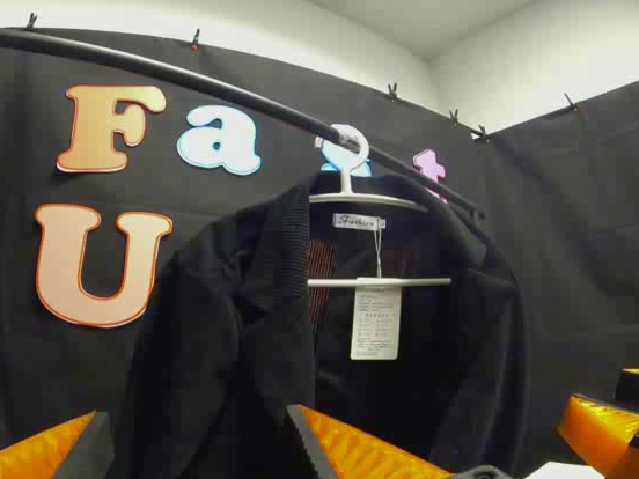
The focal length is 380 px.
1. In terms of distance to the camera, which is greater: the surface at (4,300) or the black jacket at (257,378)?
the surface at (4,300)
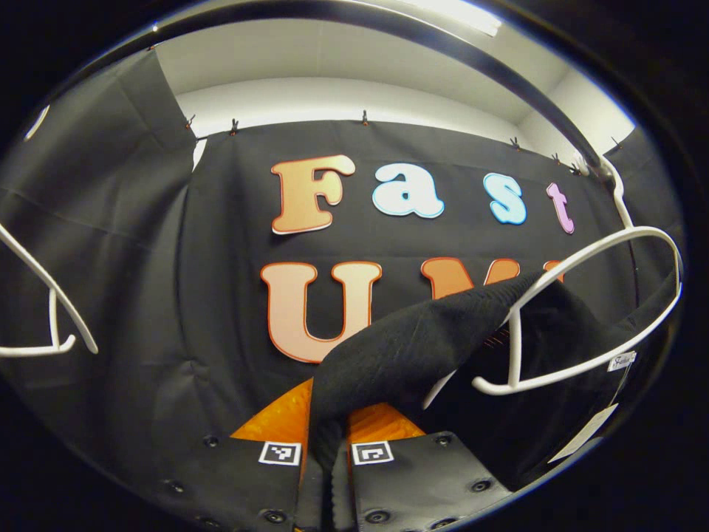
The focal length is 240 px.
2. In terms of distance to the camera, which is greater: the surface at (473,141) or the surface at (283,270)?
the surface at (473,141)
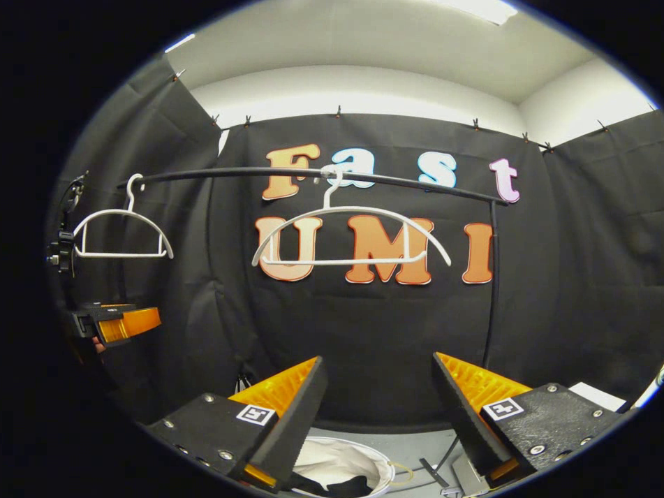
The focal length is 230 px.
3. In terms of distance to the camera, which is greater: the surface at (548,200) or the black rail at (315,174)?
the surface at (548,200)
